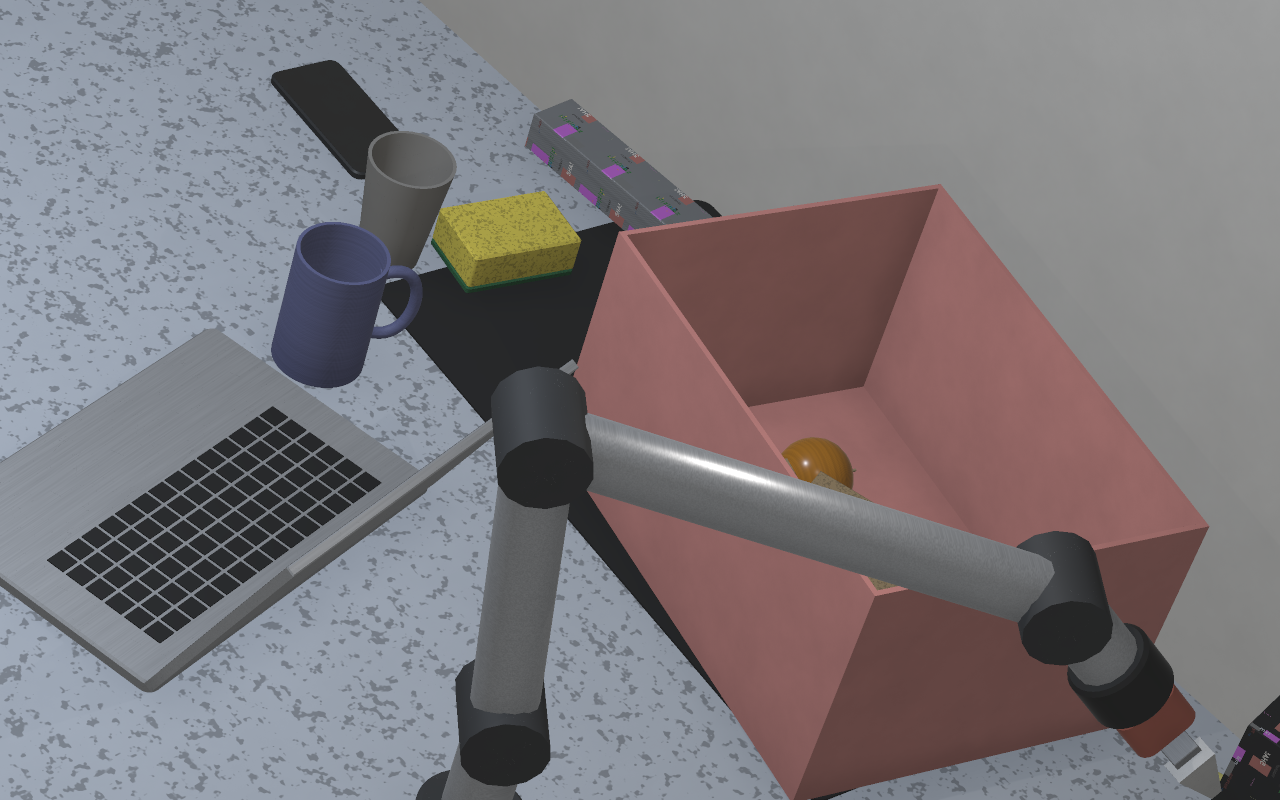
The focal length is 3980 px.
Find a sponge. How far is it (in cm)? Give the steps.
Position in the image: (505, 241)
Edges: (438, 253), (573, 230)
Size in pixels = √((573 − 438)² + (253 − 230)²) = 137 px
Physical size ≈ 11.4 cm
Depth = focal length × physical size ÷ size in pixels = 3980 × 11.4 ÷ 137 = 331.2 cm
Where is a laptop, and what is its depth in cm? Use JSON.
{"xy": [193, 506], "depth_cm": 301.2}
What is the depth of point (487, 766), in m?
2.743
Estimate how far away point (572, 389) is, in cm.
258.7
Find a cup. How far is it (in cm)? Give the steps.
Position in the image: (405, 191)
Edges: (379, 237), (423, 134)
Size in pixels = √((423 − 379)² + (237 − 134)²) = 112 px
Physical size ≈ 9.4 cm
Depth = focal length × physical size ÷ size in pixels = 3980 × 9.4 ÷ 112 = 334.0 cm
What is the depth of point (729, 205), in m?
3.902
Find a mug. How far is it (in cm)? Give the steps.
Position in the image: (336, 304)
Edges: (330, 387), (369, 232)
Size in pixels = √((369 − 330)² + (387 − 232)²) = 160 px
Physical size ≈ 12.7 cm
Depth = focal length × physical size ÷ size in pixels = 3980 × 12.7 ÷ 160 = 315.9 cm
